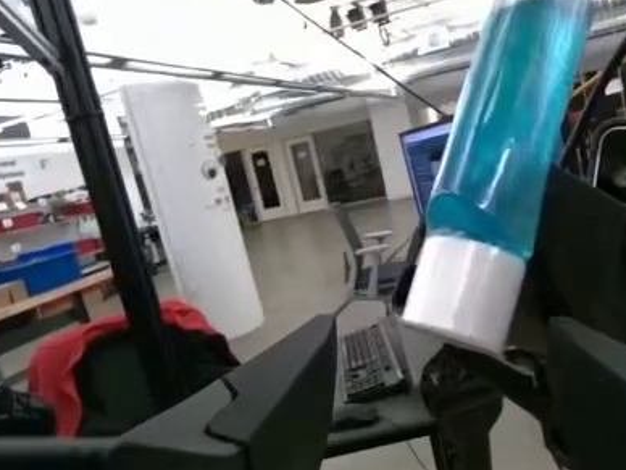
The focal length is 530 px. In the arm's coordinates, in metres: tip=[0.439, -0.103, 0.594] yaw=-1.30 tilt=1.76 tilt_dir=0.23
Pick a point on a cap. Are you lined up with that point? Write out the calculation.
Cap: pixel (465, 285)
Spot straight below the gripper: (442, 336)
Gap right in the image ~ 0.006 m
Gap up in the image ~ -0.002 m
Image right, in the arm's axes = (cos(yaw), sin(yaw)) = (cos(-1.30), sin(-1.30)) = (0.267, -0.964)
Image up, in the arm's axes = (-sin(yaw), cos(yaw)) = (0.964, 0.267)
Move = gap right * image right + gap up * image up = 0.006 * (0.267, -0.964) + (-0.002) * (0.964, 0.267) = (0.000, -0.006) m
Goal = tip + move = (0.439, -0.103) + (0.000, -0.006) = (0.439, -0.109) m
Length of the move = sqrt(0.000**2 + (-0.006)**2) = 0.006 m
Lined up (within 0.02 m)? 0.006 < 0.02, so yes
